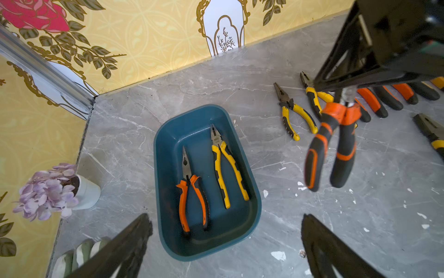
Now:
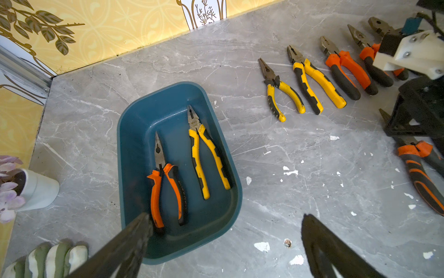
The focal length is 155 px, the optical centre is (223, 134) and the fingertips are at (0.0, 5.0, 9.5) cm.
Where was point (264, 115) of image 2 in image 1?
[279, 134]
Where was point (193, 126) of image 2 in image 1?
[216, 142]
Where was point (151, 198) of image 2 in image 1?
[179, 205]
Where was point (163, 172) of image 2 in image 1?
[190, 182]
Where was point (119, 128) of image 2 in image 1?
[155, 142]
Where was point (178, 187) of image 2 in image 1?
[202, 196]
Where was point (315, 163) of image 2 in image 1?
[328, 180]
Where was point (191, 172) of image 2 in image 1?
[214, 183]
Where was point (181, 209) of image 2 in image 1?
[205, 216]
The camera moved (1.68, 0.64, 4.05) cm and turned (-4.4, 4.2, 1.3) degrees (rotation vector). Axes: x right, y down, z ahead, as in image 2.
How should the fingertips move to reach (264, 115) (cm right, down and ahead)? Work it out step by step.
Match in image 1: (279, 134)
Lens distortion: small
Without the rotation = (279, 134) rotated by (4.4, -4.2, -1.3) degrees = (266, 121)
Disparity in y = 121 − 115 = 6 px, too small to triangulate
Depth by eye ≈ 31.1 cm
Right of the camera ≈ 8.2 cm
Down from the camera ≈ -3.6 cm
Offset = (right, down, depth) − fingertips = (8.2, -3.6, 31.1) − (0.0, 5.0, 9.5) = (8.2, -8.6, 21.6) cm
Between the fingers? no
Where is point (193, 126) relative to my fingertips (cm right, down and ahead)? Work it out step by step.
Match in image 1: (216, 142)
Lens distortion: small, but non-square pixels can throw off triangulation
Depth by eye ≈ 30.4 cm
Right of the camera ≈ -5.8 cm
Down from the camera ≈ -1.4 cm
Offset = (right, down, depth) − fingertips = (-5.8, -1.4, 30.4) − (0.0, 5.0, 9.5) = (-5.8, -6.4, 20.9) cm
Between the fingers? no
